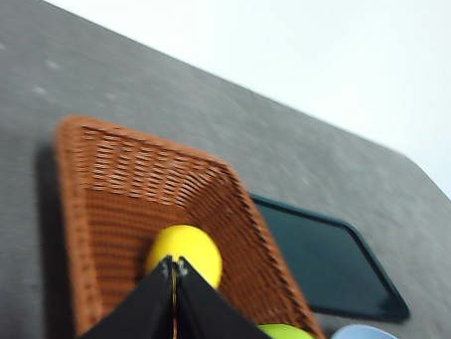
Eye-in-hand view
How far should I advance the hand so its fingertips are level with the basket at (109, 203)? 26.2cm.
how far left or right do the fingers have to go to be in line with the basket at (109, 203) 5.9cm to the left.
